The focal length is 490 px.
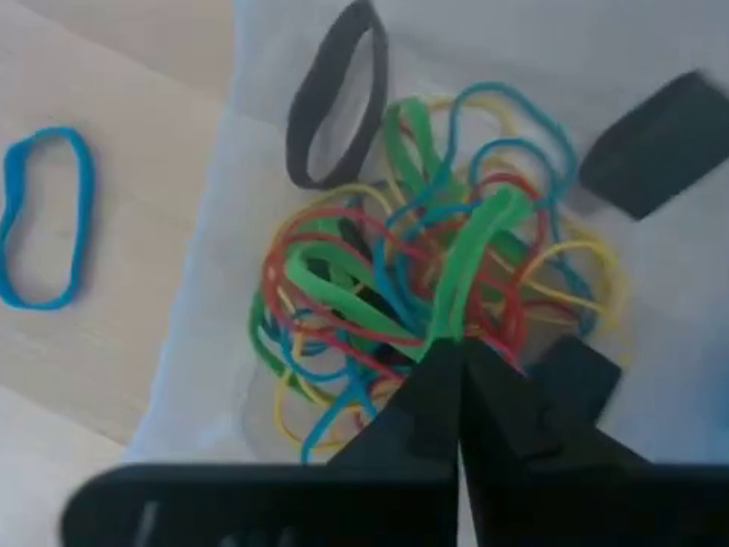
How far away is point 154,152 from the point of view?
185 mm

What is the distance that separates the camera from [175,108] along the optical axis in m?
0.181

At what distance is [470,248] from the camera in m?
0.137

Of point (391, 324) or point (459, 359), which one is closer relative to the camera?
point (459, 359)

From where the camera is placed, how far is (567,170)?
0.160 meters

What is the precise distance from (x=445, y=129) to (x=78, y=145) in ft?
0.443

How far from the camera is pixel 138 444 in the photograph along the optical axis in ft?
0.670

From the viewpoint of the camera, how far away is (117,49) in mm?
182

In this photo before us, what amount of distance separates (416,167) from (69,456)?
182mm

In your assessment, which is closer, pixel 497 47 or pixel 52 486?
pixel 497 47

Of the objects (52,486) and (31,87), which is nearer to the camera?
(31,87)

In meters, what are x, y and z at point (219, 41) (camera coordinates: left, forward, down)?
(0.050, 0.175, -0.081)

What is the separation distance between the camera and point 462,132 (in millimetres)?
164

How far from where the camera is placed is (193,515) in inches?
1.41

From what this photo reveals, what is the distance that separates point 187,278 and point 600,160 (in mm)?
149

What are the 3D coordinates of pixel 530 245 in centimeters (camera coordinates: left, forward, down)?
(-5.6, 16.0, -0.9)

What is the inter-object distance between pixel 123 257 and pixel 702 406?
219 millimetres
